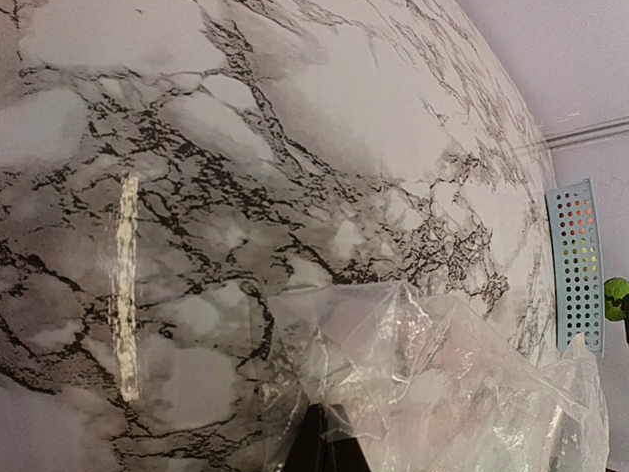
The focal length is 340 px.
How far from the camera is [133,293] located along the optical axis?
67 mm

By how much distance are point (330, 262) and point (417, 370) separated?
0.233 ft

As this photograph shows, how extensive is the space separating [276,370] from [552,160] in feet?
2.751

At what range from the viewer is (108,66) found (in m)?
0.067

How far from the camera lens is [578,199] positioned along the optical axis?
0.415m

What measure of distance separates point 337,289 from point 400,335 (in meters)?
0.042

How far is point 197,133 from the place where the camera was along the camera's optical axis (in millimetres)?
83

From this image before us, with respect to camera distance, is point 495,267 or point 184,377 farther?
point 495,267

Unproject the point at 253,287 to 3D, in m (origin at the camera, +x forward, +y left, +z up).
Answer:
(0.089, 0.016, -0.014)

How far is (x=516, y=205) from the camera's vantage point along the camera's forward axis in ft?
0.970

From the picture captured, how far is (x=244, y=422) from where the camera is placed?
0.080 meters

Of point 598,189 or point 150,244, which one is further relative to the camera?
point 598,189

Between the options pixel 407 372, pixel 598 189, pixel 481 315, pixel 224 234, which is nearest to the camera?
pixel 224 234

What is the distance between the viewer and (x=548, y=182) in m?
0.531

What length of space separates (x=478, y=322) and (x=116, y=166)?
20.4 centimetres

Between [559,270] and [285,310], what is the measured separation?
52.9 centimetres

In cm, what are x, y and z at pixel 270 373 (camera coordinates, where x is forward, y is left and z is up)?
(8.8, 1.2, -3.8)

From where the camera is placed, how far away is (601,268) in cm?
38.6

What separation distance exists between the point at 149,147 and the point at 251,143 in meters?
0.031

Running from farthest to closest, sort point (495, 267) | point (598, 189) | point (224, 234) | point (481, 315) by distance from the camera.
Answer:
point (598, 189)
point (495, 267)
point (481, 315)
point (224, 234)

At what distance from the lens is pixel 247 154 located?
0.093 metres

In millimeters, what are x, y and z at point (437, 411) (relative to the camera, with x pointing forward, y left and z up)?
(146, -61, -88)

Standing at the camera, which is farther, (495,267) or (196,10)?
(495,267)
